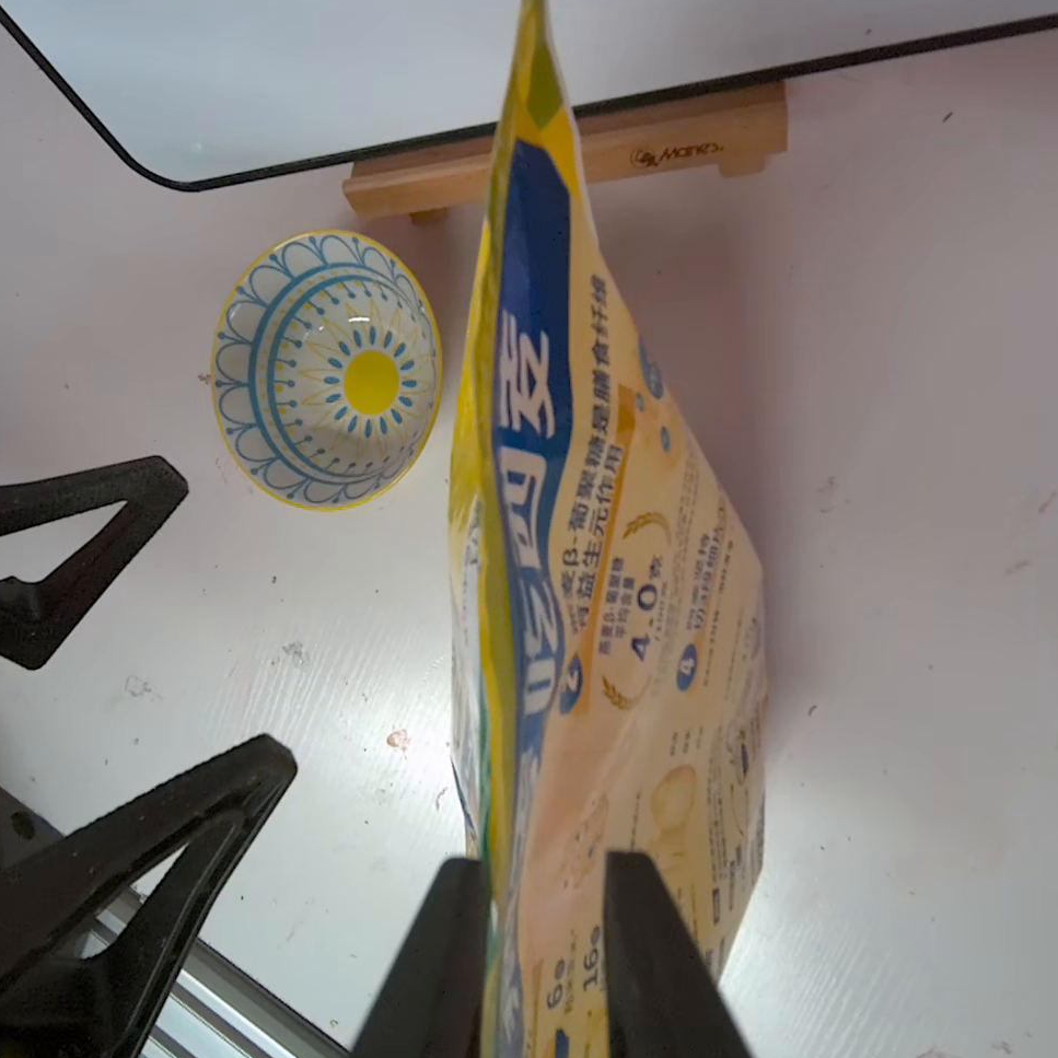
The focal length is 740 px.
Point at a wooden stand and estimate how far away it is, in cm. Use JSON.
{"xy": [727, 129], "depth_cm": 29.0}
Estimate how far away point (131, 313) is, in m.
0.44
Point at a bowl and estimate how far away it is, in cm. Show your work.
Location: (325, 348)
Edge pixels: (212, 370), (440, 370)
Span in pixels = 440 - 212 = 228 px
True span ~ 11.0 cm
Distance = focal length * true span / span in pixels = 740 * 11.0 / 228 = 35.7 cm
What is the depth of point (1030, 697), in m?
0.31
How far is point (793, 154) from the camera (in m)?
0.34
